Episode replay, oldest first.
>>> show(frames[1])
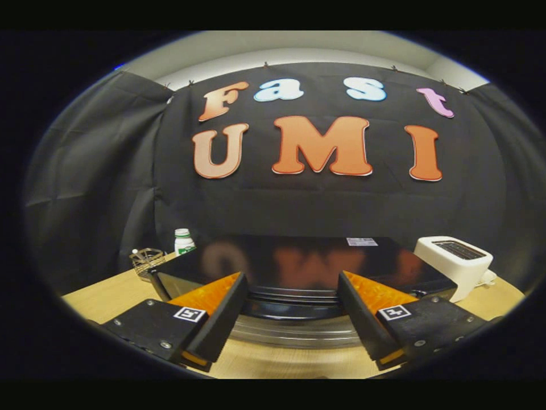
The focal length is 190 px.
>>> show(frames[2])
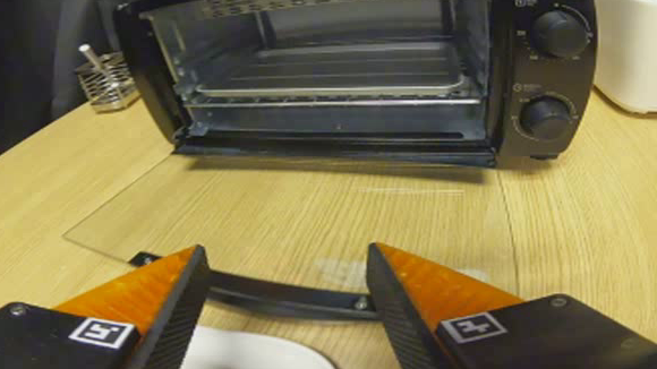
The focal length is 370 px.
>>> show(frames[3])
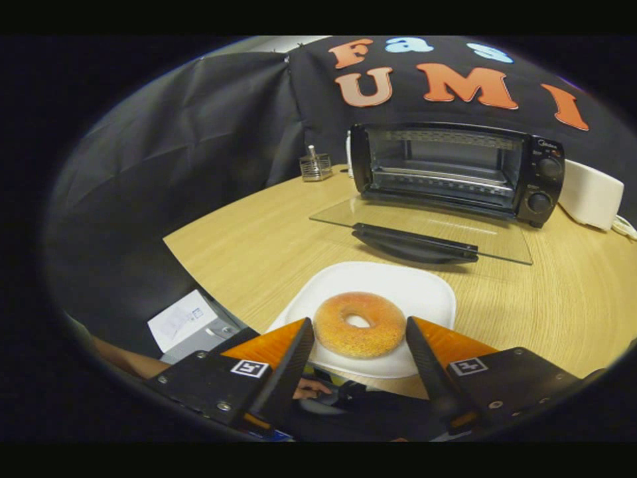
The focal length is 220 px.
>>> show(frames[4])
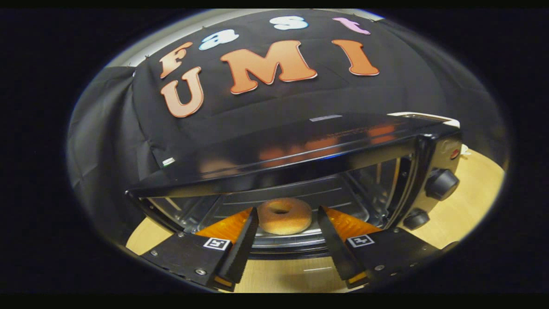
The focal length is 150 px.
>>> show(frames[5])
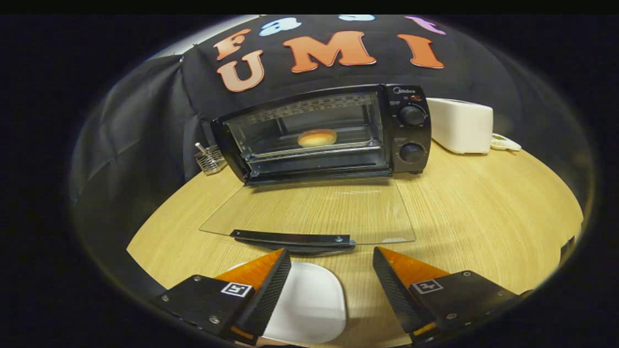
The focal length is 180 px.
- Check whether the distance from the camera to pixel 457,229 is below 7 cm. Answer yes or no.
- no
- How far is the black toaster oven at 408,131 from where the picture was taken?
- 22.8 cm
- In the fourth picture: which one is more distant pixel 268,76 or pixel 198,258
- pixel 268,76
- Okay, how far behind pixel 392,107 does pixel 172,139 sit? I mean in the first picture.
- 23.6 cm
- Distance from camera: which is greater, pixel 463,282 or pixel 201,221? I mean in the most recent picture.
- pixel 201,221
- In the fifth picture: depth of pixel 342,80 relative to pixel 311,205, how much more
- 36.5 cm
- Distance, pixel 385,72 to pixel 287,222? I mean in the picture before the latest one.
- 80.4 cm
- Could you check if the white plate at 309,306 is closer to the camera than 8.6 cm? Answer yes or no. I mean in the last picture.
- no
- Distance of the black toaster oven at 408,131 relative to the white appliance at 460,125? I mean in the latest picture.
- 18.2 cm
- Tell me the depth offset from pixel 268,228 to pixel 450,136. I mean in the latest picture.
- 4.5 cm
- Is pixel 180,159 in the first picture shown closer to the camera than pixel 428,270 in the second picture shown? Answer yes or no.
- no
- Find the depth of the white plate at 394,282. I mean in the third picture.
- 20.9 cm
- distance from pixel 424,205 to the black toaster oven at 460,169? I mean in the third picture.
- 18.3 cm
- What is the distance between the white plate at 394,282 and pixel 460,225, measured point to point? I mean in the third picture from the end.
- 18.3 cm
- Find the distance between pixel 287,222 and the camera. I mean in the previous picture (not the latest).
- 16.1 cm
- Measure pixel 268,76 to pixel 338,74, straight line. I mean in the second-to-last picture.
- 29.3 cm
